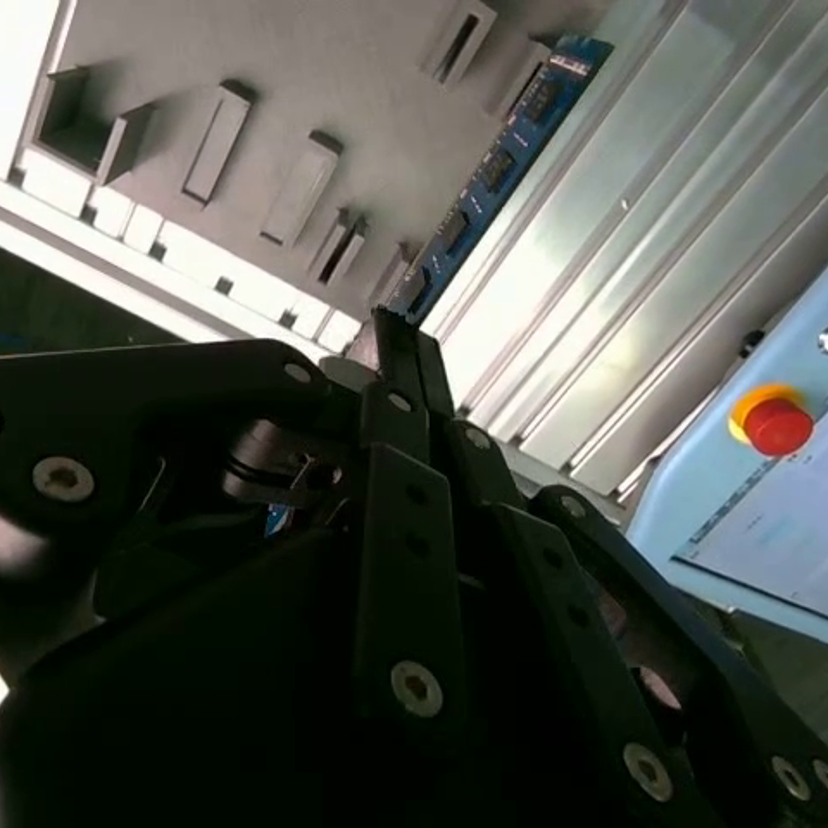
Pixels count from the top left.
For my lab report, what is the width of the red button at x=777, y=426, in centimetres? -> Roughly 3.1 centimetres.
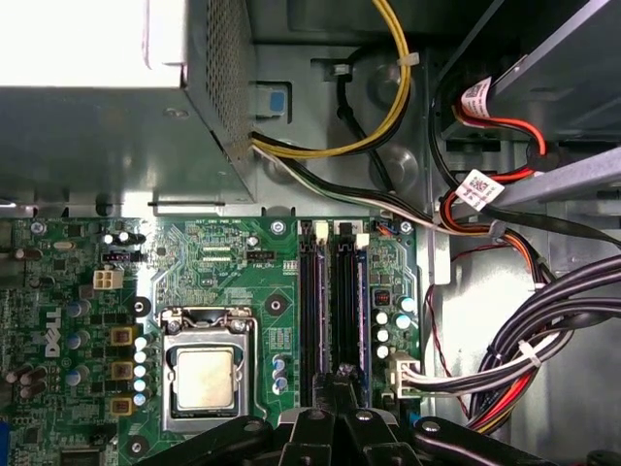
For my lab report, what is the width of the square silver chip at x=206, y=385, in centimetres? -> Roughly 3.1 centimetres.
